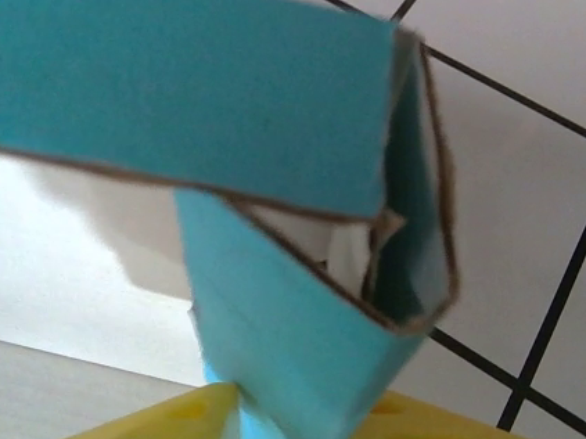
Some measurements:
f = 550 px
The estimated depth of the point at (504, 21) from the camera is 22.8 centimeters.
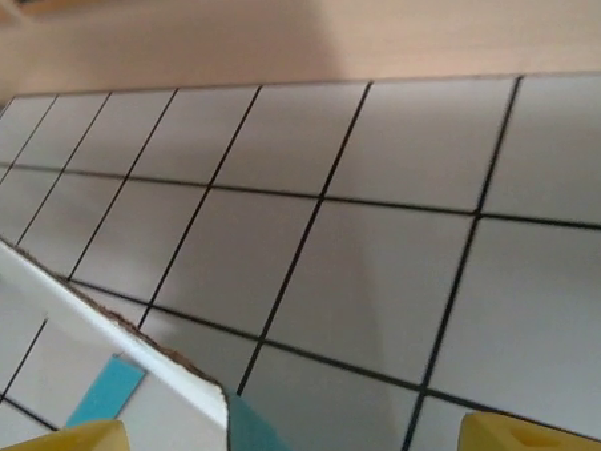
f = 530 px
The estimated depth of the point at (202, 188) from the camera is 40.1 centimeters.
